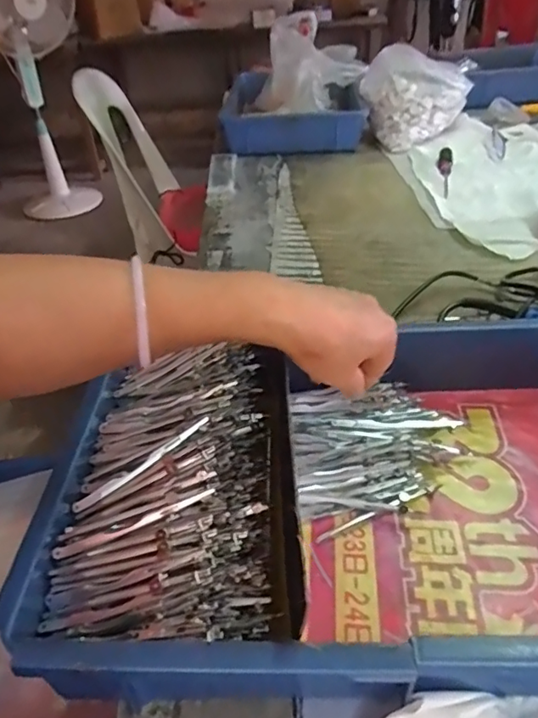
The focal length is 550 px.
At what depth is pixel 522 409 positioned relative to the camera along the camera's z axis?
489 mm

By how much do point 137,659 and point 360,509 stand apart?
0.642 feet

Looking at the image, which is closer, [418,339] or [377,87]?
[418,339]

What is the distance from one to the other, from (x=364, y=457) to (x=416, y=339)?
12.3 cm

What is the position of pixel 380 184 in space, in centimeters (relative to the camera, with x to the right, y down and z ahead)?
(19.1, -29.8, 93.8)

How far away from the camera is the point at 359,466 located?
0.426m

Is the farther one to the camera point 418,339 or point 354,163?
point 354,163

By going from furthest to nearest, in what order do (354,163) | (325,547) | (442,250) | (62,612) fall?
1. (354,163)
2. (442,250)
3. (325,547)
4. (62,612)

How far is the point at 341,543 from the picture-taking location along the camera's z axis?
0.388 metres

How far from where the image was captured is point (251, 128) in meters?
1.089

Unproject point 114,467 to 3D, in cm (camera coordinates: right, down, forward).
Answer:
(-10.5, 7.4, 37.4)

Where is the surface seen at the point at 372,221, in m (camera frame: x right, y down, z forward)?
(0.156, -0.208, 0.829)

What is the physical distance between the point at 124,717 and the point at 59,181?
2568mm

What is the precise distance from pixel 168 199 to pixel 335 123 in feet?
2.027

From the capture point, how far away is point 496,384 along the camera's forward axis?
0.503m

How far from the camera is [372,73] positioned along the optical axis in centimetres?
110.7

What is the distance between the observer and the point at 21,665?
0.265 meters

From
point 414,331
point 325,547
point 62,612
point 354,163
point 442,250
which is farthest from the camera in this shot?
point 354,163

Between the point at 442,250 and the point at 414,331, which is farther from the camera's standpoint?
the point at 442,250

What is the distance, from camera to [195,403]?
0.396 m

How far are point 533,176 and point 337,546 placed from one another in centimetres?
77.7

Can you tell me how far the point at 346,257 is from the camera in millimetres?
736

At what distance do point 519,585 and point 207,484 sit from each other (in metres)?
0.214
